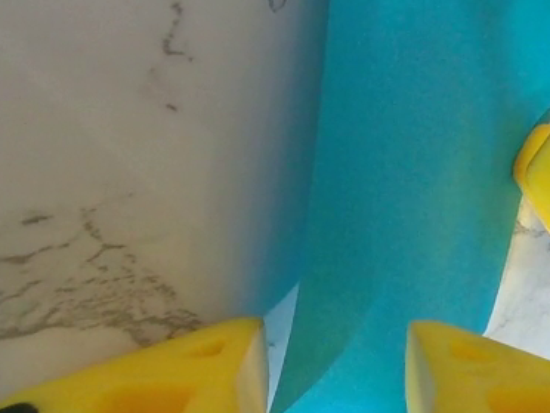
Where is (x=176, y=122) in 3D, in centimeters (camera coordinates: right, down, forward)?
(-1.2, -1.0, 7.2)

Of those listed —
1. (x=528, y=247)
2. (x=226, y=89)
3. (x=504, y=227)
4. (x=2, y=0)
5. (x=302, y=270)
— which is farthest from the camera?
(x=528, y=247)

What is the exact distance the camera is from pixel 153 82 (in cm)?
6.8

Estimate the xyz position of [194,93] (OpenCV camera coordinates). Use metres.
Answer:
(-0.010, -0.014, 0.072)

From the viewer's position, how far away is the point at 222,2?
0.069 m

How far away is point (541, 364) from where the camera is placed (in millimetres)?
72

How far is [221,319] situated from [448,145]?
0.056m

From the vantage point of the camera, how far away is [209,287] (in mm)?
88

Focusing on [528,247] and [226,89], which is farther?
[528,247]

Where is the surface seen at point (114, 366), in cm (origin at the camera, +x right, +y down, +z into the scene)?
(-2.0, 2.0, 7.7)

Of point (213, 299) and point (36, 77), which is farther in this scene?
point (213, 299)

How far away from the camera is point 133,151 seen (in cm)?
7.0

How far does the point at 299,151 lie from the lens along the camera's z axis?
8.8 centimetres

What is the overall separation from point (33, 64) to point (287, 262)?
53 mm

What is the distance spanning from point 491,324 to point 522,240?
2.9 cm

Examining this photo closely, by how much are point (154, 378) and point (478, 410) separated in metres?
0.038

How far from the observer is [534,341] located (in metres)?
0.219

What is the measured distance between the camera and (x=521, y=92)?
0.409 feet

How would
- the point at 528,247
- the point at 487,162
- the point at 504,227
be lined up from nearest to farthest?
the point at 487,162 < the point at 504,227 < the point at 528,247

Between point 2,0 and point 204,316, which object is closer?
point 2,0

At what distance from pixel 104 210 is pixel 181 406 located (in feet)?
0.083

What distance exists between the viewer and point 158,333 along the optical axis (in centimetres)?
8.5
